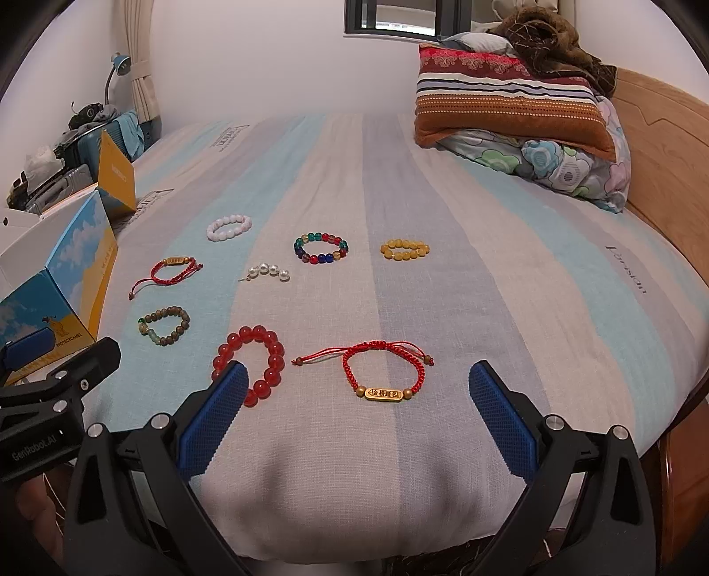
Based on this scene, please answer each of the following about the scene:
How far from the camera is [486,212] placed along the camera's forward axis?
1.499 feet

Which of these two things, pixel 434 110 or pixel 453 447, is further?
pixel 434 110

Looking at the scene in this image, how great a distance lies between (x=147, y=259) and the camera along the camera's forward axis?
312mm

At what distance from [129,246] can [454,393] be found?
1.719 ft

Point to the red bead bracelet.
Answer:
(251, 363)

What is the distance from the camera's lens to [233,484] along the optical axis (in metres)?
0.142

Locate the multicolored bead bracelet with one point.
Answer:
[321,249]

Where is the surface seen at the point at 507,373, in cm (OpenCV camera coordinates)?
(13.3, 7.8, 21.7)

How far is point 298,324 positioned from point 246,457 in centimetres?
13.1

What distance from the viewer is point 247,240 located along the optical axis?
347 millimetres

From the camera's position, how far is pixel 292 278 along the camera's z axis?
0.294 m

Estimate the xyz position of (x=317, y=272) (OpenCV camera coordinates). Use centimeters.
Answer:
(-4.9, -1.8, 30.4)

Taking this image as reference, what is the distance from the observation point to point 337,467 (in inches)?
6.35

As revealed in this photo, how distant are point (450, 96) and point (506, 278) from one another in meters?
0.679

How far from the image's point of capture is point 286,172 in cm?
57.6

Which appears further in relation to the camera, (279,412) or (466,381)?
(466,381)

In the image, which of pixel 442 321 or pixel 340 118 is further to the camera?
pixel 340 118

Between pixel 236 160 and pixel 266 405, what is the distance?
73.2cm

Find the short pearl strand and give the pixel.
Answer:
(267, 271)

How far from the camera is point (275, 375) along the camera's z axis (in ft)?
0.678

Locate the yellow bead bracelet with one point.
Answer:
(406, 249)
